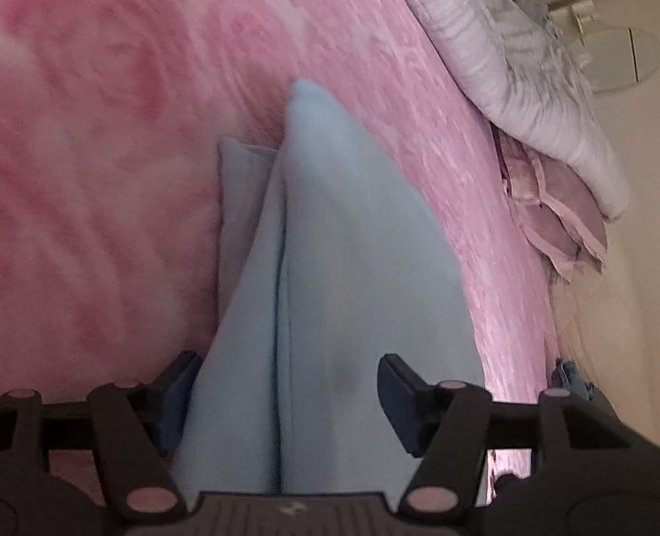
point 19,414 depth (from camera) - 0.077 meters
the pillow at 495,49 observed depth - 0.781 meters
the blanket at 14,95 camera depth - 0.113 meters
